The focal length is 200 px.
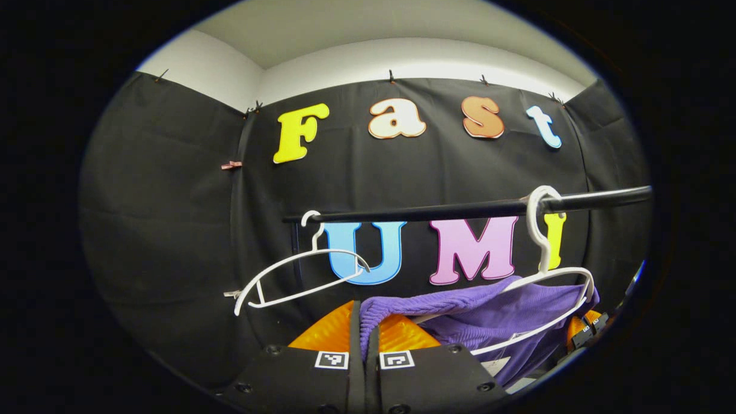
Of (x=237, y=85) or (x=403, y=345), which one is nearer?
(x=403, y=345)

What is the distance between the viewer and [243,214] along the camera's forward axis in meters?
0.78

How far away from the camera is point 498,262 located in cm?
56.0

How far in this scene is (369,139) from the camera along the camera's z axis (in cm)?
69.9

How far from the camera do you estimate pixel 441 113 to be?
658mm

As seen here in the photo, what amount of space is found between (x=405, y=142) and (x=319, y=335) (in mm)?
712

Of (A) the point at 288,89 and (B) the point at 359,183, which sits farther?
(A) the point at 288,89

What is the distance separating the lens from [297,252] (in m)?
0.43

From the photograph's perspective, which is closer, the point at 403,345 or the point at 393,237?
the point at 403,345

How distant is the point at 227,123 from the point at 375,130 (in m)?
0.78

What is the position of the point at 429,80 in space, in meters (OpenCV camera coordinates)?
(0.286, -0.663, 0.679)

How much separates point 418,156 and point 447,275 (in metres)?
0.50

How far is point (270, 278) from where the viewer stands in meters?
0.75

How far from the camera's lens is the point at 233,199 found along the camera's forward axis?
77.9cm

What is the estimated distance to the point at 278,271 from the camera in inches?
29.10

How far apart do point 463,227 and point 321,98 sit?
0.87 m

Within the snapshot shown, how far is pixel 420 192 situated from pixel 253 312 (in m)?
1.04

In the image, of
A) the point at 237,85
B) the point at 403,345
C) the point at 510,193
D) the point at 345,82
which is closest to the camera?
the point at 403,345

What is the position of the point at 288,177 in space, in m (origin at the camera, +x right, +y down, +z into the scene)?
(-0.331, -0.139, 0.746)

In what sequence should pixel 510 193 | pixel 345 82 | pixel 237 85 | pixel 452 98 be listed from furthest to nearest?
pixel 237 85, pixel 345 82, pixel 452 98, pixel 510 193

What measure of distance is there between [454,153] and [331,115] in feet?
1.76

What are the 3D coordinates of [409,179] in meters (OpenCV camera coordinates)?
(0.146, -0.110, 0.663)

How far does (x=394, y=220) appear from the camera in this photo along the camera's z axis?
0.733 ft
